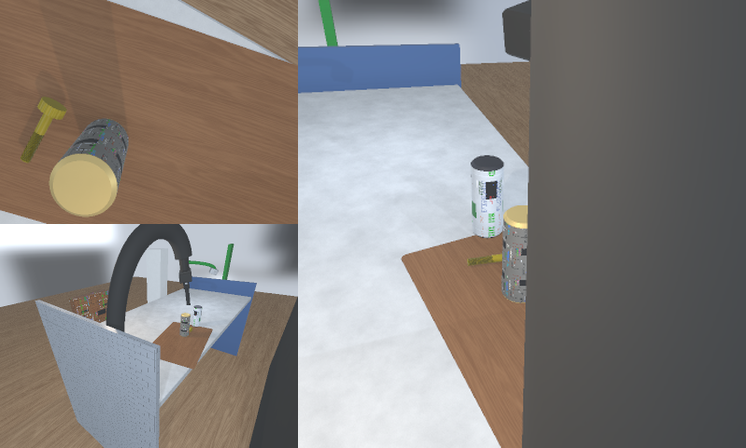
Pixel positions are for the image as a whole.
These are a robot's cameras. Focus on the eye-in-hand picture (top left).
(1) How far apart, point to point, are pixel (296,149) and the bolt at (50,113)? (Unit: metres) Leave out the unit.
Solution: 0.275
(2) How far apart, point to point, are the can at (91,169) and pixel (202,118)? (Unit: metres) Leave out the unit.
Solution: 0.168
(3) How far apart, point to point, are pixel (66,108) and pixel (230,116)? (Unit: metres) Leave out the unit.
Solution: 0.183
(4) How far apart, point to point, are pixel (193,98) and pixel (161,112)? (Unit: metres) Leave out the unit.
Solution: 0.038
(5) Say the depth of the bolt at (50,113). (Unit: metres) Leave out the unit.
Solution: 0.337
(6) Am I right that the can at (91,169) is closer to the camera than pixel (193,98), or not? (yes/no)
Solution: yes
